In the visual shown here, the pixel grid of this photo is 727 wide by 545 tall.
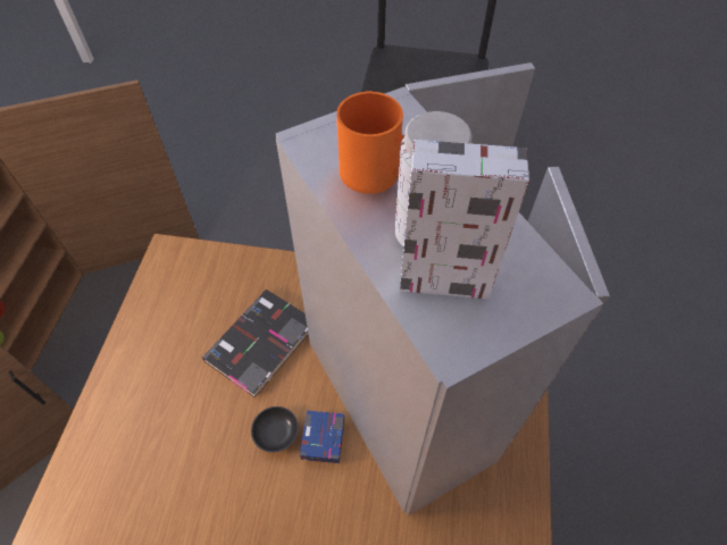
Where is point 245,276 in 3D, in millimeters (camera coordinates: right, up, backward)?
(-271, -9, -1323)

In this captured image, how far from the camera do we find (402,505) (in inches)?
40.05

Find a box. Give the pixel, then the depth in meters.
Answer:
[460,216], 0.501 meters

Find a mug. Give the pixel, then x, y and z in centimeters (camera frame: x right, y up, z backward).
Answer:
(369, 152), at (0.7, 13.3, -63.5)

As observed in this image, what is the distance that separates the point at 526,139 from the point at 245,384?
188.8 centimetres

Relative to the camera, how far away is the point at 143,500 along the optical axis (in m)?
1.047

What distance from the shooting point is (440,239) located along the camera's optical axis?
530mm

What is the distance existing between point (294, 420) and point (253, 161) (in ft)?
5.254

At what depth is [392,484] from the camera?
1021mm

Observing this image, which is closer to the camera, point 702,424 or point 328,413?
point 328,413

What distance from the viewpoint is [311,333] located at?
1.143 m

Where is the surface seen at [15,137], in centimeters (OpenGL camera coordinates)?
(-98.1, 37.9, -161.7)

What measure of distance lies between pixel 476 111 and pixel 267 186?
1636 millimetres

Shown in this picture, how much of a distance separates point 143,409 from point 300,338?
1.115 ft

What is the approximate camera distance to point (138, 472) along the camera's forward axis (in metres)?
1.075

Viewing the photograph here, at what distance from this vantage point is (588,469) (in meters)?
1.745

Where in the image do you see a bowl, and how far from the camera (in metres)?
(274, 429), 1.117 metres

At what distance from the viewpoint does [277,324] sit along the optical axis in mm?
1229

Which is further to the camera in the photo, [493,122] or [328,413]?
[328,413]

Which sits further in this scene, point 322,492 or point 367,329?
point 322,492
